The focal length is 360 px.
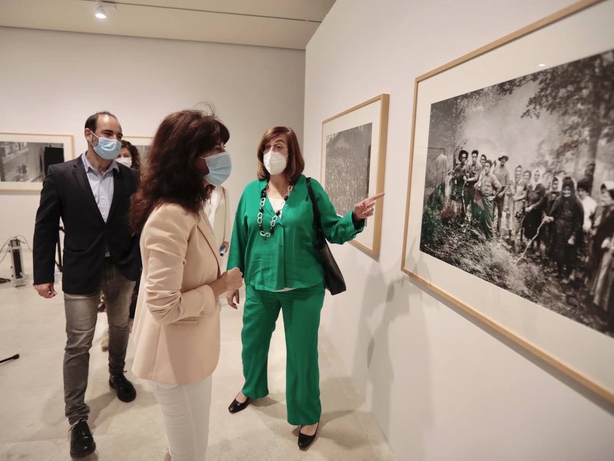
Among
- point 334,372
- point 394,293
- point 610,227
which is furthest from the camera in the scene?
point 334,372

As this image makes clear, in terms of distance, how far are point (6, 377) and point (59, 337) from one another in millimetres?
643

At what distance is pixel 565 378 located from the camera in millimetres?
1021

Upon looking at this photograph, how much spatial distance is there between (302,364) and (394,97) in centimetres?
168

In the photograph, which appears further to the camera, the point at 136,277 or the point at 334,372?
the point at 334,372

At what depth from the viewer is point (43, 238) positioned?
80.3 inches

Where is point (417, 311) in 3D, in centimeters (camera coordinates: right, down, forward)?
(57, 42, 182)

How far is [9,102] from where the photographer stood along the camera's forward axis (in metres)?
5.76

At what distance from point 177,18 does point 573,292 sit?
5689 mm

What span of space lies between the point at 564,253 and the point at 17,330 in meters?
4.47

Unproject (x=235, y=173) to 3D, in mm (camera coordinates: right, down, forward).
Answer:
(-1267, -1005, 6332)

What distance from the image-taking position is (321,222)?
2.13m

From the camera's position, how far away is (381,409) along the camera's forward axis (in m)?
2.25

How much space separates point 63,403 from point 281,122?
514 centimetres

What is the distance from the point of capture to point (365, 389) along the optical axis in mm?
2544

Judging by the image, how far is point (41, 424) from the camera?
7.49 feet

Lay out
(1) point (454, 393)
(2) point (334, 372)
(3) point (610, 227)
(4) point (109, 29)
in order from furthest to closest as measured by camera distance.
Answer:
1. (4) point (109, 29)
2. (2) point (334, 372)
3. (1) point (454, 393)
4. (3) point (610, 227)

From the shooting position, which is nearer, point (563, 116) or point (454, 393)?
point (563, 116)

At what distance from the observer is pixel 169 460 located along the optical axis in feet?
5.13

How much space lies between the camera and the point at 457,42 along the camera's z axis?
4.81ft

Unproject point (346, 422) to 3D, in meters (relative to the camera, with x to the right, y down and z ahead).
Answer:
(0.26, 1.27, 2.35)

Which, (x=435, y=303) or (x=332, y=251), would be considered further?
(x=332, y=251)

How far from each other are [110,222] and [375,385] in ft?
6.48
